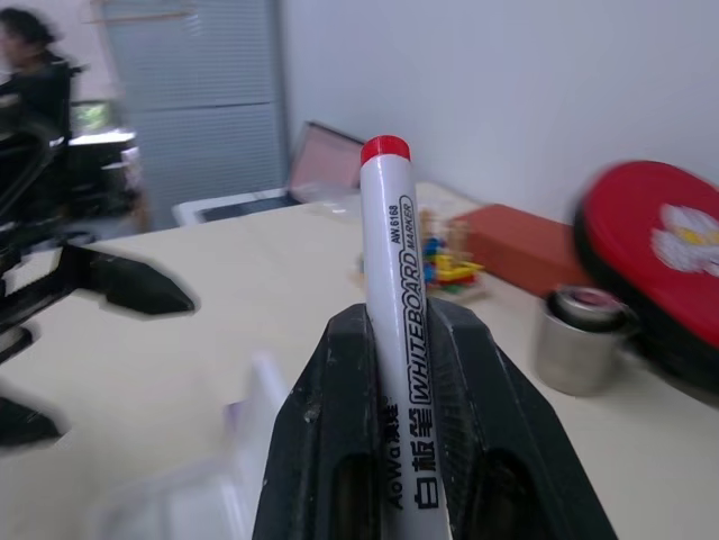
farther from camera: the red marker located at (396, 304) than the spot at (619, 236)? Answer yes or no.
No.
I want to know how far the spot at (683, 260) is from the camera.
Looks like 446 mm.
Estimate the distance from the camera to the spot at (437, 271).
Estimated at 534 mm.
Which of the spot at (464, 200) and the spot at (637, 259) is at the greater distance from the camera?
Probably the spot at (464, 200).
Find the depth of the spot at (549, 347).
Estimated at 428 mm.
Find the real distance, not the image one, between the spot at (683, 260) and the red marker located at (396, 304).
Around 483 mm, point to point.
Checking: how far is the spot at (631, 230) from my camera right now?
I'd say 451 mm.
